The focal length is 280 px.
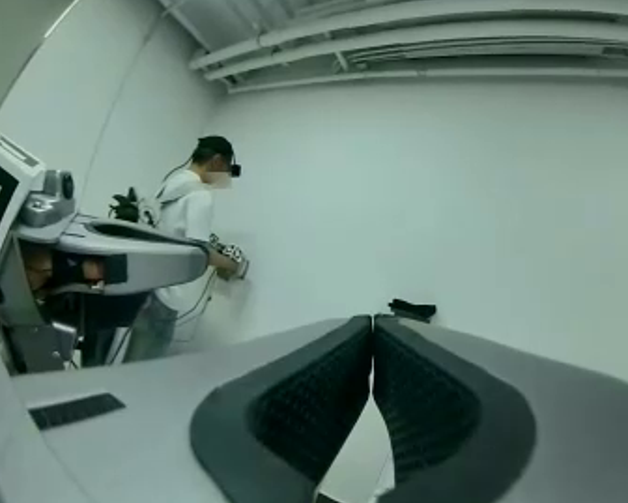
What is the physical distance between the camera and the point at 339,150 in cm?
177.1

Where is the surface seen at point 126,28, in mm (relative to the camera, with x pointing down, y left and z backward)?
(-1658, 1671, -1718)

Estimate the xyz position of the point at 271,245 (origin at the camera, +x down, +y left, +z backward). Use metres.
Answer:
(-0.031, 0.264, -1.824)

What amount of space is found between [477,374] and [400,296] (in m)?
1.340

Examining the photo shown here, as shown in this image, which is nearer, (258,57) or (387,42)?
(387,42)

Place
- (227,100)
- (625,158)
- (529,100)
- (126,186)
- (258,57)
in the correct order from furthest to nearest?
(227,100) > (126,186) > (258,57) > (529,100) > (625,158)

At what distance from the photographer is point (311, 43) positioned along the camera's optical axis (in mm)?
1643

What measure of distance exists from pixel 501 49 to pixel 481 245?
1.253 meters

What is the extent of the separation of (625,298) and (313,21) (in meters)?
2.304

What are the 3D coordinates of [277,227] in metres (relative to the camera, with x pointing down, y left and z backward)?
(-0.150, 0.235, -1.843)

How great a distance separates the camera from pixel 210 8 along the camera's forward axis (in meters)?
1.888

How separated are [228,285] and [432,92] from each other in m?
1.853

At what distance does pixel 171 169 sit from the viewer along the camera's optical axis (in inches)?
97.36

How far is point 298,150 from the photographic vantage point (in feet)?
6.420

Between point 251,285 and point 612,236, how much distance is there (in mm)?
1963

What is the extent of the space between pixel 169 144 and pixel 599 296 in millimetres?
3181

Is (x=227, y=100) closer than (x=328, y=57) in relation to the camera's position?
No

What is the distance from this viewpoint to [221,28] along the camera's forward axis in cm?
211.5

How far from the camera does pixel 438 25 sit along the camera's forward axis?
1143 millimetres

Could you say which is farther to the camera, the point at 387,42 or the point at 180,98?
the point at 180,98

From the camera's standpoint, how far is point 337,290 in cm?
152.4

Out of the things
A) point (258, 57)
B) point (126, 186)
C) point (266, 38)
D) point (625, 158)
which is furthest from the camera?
point (126, 186)

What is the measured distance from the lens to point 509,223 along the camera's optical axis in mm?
1142
